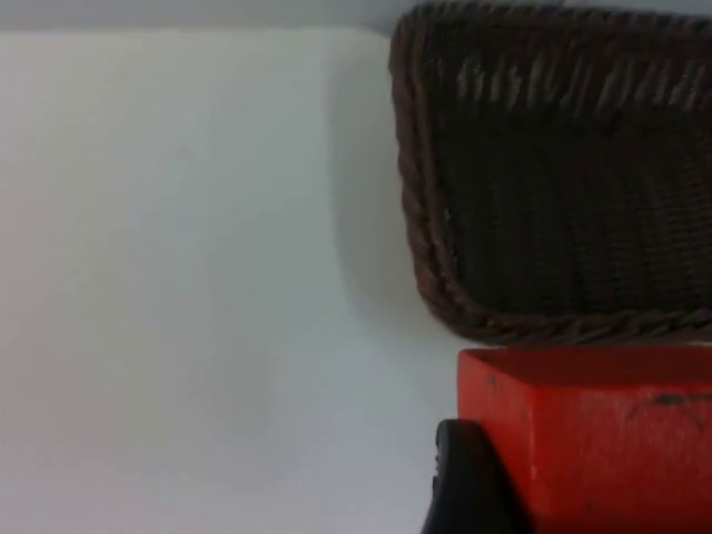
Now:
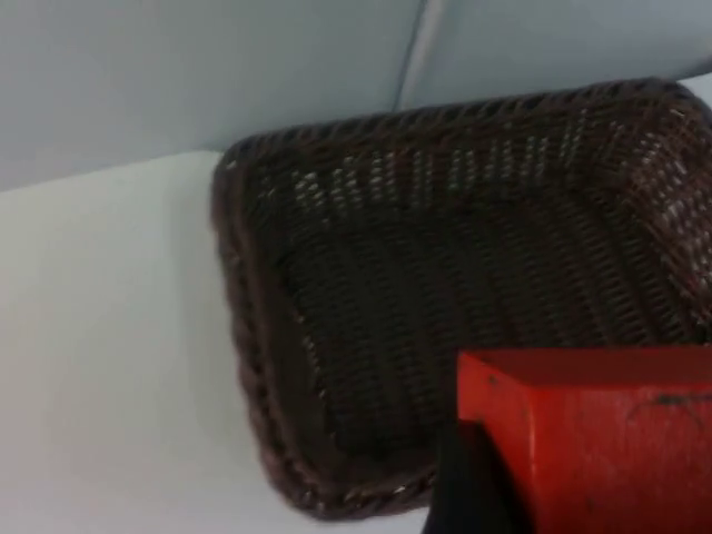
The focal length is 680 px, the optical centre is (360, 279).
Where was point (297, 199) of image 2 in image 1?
[458, 79]
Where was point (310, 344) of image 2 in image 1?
[448, 216]
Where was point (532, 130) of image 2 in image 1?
[694, 53]
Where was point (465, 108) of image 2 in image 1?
[637, 17]
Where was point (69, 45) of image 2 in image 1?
out of view
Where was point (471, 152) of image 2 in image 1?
[631, 65]
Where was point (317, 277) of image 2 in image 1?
[462, 156]
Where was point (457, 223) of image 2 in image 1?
[600, 135]
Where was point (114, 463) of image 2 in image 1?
[256, 280]
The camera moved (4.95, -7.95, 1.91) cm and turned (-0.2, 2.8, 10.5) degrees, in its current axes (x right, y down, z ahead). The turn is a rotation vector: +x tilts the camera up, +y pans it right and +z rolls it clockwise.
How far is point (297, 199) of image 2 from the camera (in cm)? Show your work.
Match in image 1: (458, 79)
Lens distortion: small
Corrected for the turn = (458, 79) rotated by (0.2, -2.8, -10.5) degrees = (386, 66)
Disparity in y = 66 − 199 = -133 px
Pixels from centre = 66 − 279 = -213 px
Depth = (focal length × move down − pixels from centre × move ahead) ÷ disparity = (680 × (-7.95) − (-213) × 1.91) ÷ (-133) = (-5406 − (-406.83)) ÷ (-133) = -4999.17 ÷ (-133) = 37.6 cm
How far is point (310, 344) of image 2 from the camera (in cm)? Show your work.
Match in image 1: (448, 216)
Lens distortion: small
Corrected for the turn = (448, 216) rotated by (0.2, -2.8, -10.5) degrees = (402, 202)
Disparity in y = 202 − 344 = -142 px
Pixels from centre = 202 − 279 = -77 px
Depth = (focal length × move down − pixels from centre × move ahead) ÷ disparity = (680 × (-7.95) − (-77) × 1.91) ÷ (-142) = (-5406 − (-147.07)) ÷ (-142) = -5258.93 ÷ (-142) = 37.0 cm
